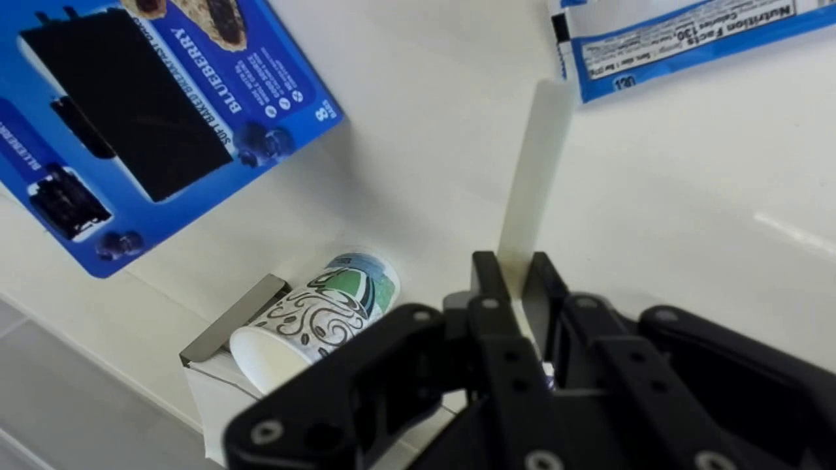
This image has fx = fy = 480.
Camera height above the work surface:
24.6 cm
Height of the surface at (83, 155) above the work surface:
14.5 cm
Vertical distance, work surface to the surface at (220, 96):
7.1 cm
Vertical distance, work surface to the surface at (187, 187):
11.8 cm
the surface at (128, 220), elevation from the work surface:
14.8 cm
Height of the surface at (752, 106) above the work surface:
0.0 cm
